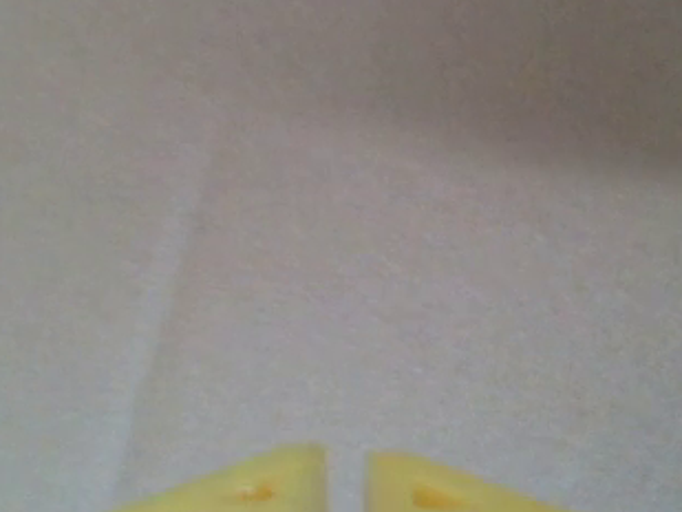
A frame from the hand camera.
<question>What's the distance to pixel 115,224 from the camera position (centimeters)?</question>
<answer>15.8</answer>
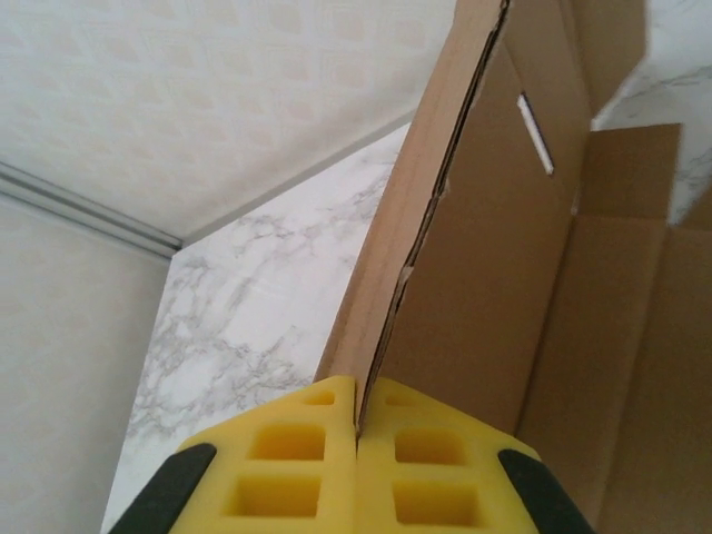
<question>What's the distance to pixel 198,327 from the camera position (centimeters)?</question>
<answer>50.5</answer>
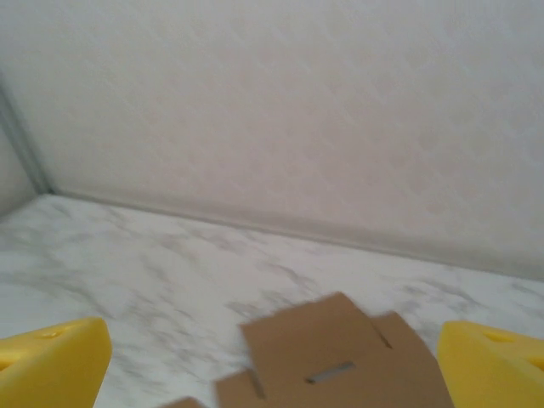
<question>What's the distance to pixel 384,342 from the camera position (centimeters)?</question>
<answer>41.3</answer>
